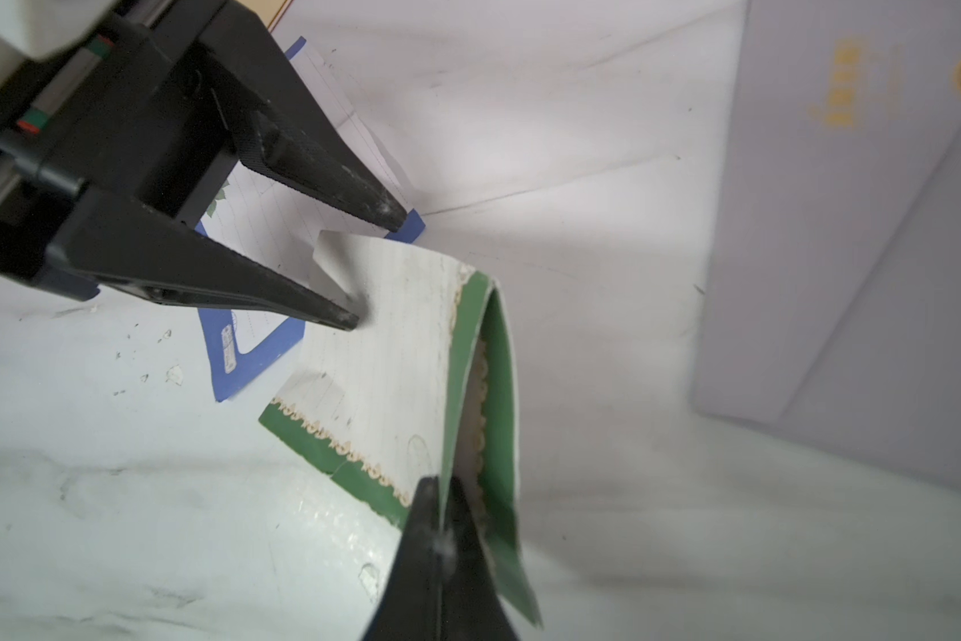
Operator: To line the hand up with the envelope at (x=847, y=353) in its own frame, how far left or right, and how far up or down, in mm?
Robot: The gripper should go 116 mm right and 23 mm up.
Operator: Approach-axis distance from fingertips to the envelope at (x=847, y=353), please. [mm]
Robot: I'd say 27 mm.
